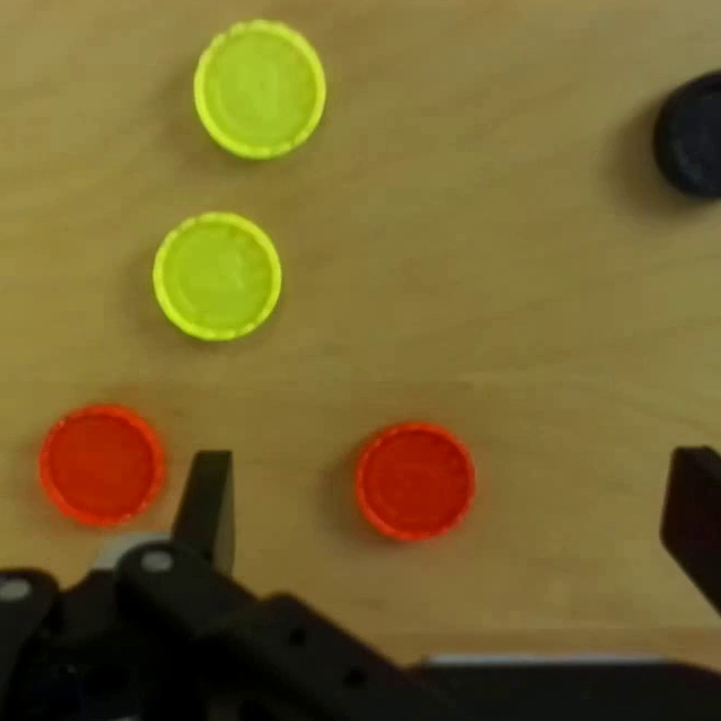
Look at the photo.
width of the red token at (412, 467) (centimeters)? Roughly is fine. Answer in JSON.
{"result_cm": 3}
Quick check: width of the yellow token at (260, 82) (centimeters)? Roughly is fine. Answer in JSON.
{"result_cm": 3}
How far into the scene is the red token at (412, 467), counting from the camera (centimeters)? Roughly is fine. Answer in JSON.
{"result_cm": 21}
